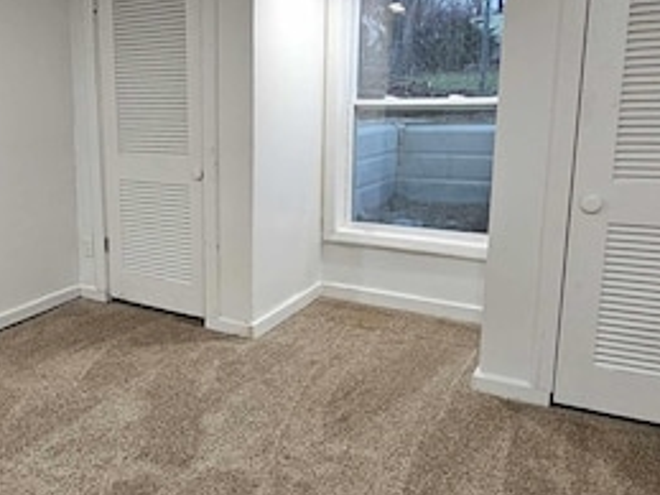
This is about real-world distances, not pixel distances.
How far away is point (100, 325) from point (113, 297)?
1.44ft

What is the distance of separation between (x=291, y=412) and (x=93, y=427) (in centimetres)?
82

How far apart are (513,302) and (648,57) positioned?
1039 millimetres

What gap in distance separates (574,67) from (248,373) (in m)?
1.84

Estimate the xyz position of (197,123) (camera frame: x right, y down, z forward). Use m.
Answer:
(-0.73, -0.67, 3.64)

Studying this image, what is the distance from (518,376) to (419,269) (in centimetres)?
115

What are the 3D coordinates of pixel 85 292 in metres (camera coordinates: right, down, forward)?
(-1.58, 0.29, 4.21)

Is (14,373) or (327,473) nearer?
(327,473)

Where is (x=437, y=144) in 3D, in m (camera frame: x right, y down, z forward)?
(0.56, -0.60, 4.25)

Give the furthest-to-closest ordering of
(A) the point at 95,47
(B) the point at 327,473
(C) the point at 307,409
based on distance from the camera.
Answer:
(A) the point at 95,47
(C) the point at 307,409
(B) the point at 327,473

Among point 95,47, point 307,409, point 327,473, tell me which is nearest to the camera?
point 327,473

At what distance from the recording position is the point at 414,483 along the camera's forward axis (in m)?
2.51

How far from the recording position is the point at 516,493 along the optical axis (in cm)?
251

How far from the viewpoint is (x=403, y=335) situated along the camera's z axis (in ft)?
12.8

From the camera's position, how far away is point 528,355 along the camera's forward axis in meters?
3.18

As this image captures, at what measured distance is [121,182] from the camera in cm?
398

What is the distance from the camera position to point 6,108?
346cm

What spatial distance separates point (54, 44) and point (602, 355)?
10.3 ft

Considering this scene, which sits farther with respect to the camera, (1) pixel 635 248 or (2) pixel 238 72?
(2) pixel 238 72

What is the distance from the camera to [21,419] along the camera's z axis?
2646 millimetres

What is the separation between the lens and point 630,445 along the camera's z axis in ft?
9.54

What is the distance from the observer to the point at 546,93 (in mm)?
2929
